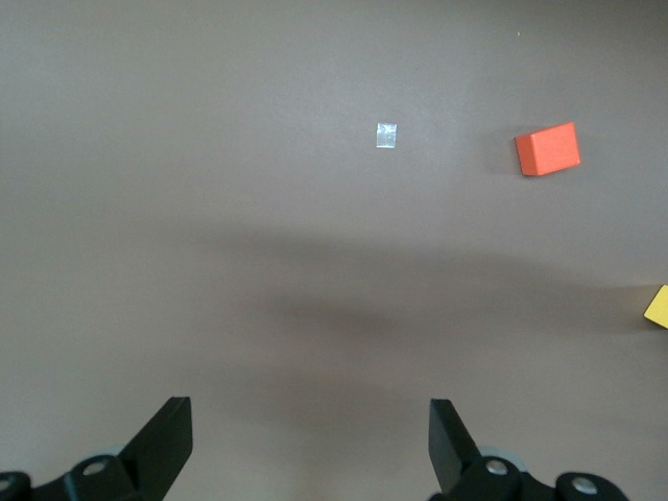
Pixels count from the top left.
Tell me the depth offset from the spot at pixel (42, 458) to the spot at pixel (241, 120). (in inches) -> Around -5.1 inches
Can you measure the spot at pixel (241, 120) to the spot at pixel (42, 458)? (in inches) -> Around 24.6 inches
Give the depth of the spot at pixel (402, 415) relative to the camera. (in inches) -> Around 23.4 inches
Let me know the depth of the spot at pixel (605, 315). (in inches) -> Around 21.5 inches
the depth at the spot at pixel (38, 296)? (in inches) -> Around 23.0 inches
